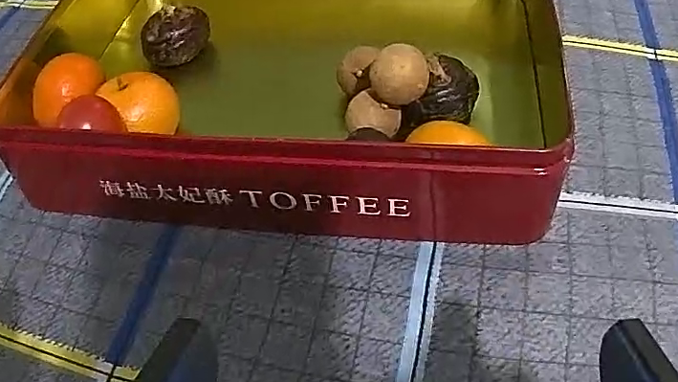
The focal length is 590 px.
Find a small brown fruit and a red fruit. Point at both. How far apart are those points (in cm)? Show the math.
Small brown fruit: pixel (400, 76), depth ≈ 22.5 cm
Red fruit: pixel (86, 110), depth ≈ 20.3 cm
Difference across the image ≈ 12.2 cm
Depth difference = 22.5 - 20.3 = 2.2 cm
Total distance = sqrt(difference across the image^2 + depth difference^2) = sqrt(12.2^2 + 2.2^2) = 12.4 cm
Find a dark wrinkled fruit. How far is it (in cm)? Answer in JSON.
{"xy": [176, 32], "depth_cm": 28.0}
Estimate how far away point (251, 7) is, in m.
0.33
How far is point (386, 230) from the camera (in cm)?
21.9
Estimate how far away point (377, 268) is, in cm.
21.5
